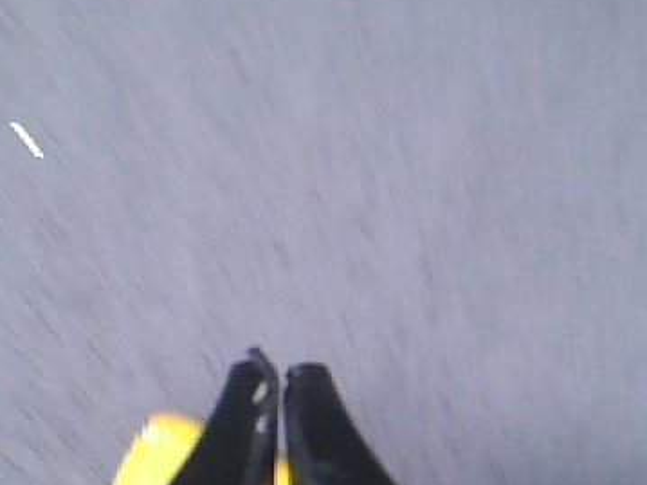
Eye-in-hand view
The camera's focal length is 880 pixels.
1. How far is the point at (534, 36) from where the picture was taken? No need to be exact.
Approx. 42cm
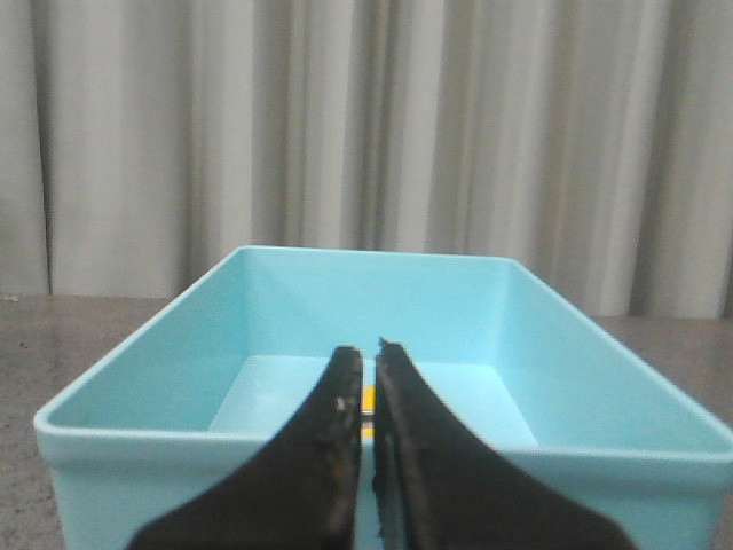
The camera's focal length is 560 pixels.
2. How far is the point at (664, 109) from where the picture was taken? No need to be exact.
Approx. 66cm
